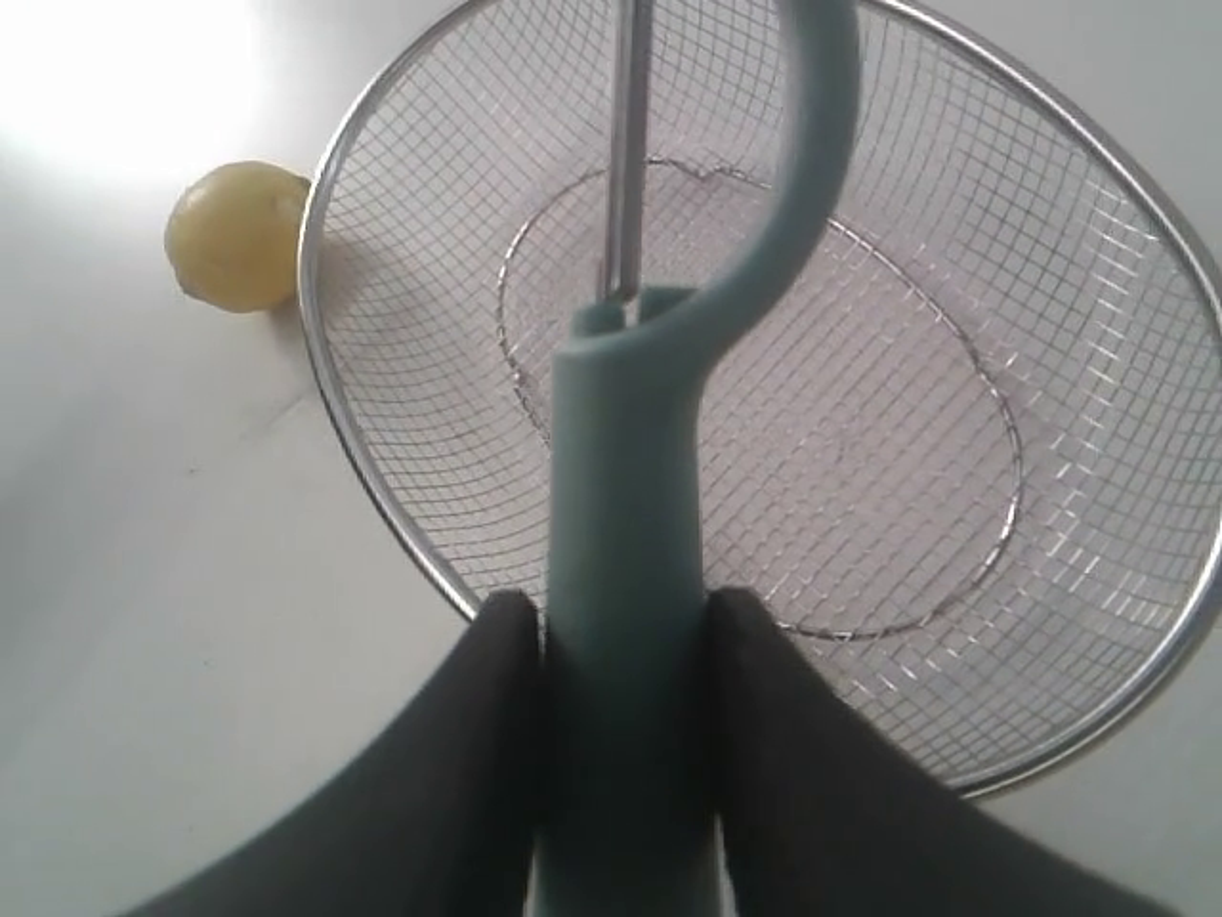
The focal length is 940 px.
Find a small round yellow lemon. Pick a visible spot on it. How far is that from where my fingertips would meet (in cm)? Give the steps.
Where the fingertips would meet: at (603, 670), depth: about 12.0 cm
Small round yellow lemon: at (231, 230), depth: about 38.5 cm
Forward = object depth - fingertip depth = 38.5 - 12.0 = 26.5 cm
Right of the fingertips: about -15.2 cm
Down from the fingertips: about -10.9 cm
Total distance = sqrt(forward^2 + right^2 + down^2) = sqrt(26.5^2 + (-15.2)^2 + (-10.9)^2) = 32.4 cm
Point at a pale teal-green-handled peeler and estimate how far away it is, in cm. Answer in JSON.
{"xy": [625, 845], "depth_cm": 10.1}
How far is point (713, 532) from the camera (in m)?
0.311
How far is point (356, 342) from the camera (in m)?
0.395
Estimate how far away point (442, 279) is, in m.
0.385
